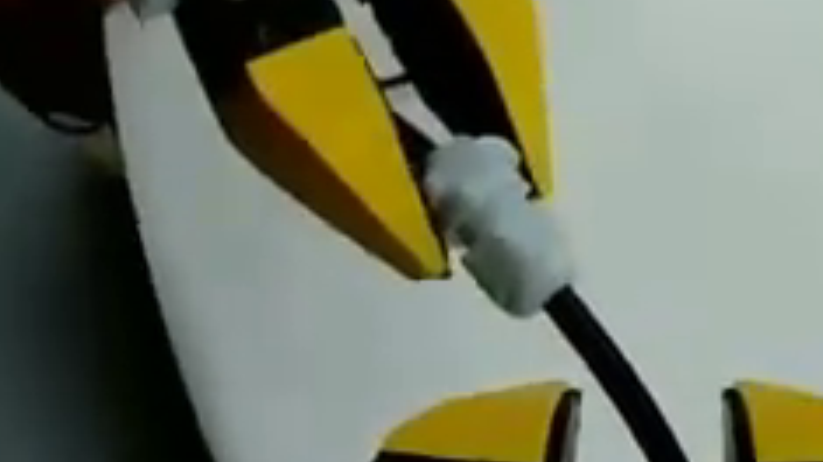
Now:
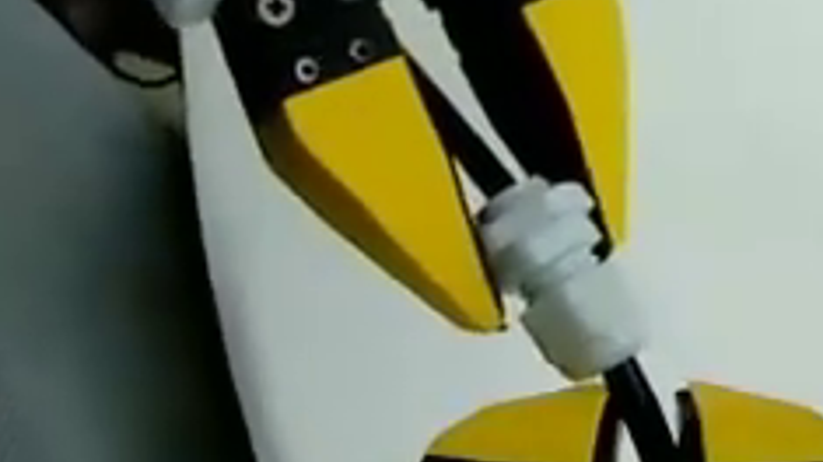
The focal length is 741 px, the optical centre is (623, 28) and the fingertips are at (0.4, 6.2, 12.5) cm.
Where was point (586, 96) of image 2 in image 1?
[507, 62]
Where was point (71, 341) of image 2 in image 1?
[21, 374]
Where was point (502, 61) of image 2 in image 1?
[427, 40]
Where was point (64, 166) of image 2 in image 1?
[5, 210]
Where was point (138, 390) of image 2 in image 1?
[93, 414]
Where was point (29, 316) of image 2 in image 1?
out of view
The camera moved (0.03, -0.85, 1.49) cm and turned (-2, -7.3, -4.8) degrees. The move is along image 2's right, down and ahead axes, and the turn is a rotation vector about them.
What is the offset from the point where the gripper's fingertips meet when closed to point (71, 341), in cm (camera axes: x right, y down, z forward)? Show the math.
Same point in image 1: (21, 374)
Lens distortion: too large to triangulate
Depth by eye ≈ 21.0 cm
Right of the camera ≈ -21.5 cm
Down from the camera ≈ 12.2 cm
From the fingertips = (right, down, depth) − fingertips = (-21.5, 12.2, 21.0) − (0.4, 6.2, 12.5) = (-21.9, 6.0, 8.5) cm
Between the fingers? no
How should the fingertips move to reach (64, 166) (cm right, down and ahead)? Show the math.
Same point in image 1: (5, 210)
Lens distortion: too large to triangulate
Depth by eye ≈ 24.2 cm
Right of the camera ≈ -23.4 cm
Down from the camera ≈ 5.8 cm
From the fingertips = (right, down, depth) − fingertips = (-23.4, 5.8, 24.2) − (0.4, 6.2, 12.5) = (-23.8, -0.4, 11.7) cm
Between the fingers? no
